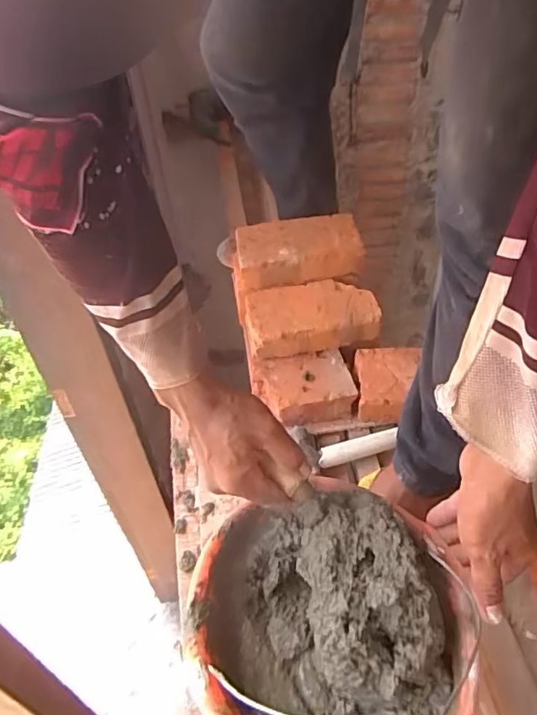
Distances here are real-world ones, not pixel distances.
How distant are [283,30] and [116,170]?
37.9 cm

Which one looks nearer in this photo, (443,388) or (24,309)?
(443,388)

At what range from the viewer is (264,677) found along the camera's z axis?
0.476 m

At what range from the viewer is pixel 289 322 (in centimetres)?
81.6

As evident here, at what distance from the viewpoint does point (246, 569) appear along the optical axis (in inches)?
21.11

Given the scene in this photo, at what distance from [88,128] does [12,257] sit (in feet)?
2.014

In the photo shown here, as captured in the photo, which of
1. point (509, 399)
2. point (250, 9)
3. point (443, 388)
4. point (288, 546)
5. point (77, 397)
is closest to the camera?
point (509, 399)

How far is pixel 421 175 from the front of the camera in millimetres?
2012

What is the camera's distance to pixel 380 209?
205.7 cm

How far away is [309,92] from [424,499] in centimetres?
54.3

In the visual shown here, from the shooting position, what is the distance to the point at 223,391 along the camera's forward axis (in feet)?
1.518

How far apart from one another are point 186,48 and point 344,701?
156.0 cm

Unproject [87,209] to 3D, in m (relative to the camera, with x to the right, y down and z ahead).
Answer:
(-0.124, -0.104, 0.376)

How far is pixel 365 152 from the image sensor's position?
74.85 inches

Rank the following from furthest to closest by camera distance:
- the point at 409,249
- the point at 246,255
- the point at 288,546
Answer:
the point at 409,249 → the point at 246,255 → the point at 288,546

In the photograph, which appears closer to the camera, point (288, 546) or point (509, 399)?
point (509, 399)

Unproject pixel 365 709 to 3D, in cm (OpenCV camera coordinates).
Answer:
(7.9, 27.7, 44.4)

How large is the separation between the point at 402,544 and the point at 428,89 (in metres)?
1.841

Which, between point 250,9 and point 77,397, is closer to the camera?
point 250,9

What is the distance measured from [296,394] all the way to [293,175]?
1.168 feet

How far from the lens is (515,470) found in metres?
0.367

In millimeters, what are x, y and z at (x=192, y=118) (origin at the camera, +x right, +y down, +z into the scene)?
(-211, -678, 1490)

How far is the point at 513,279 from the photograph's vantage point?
317 millimetres
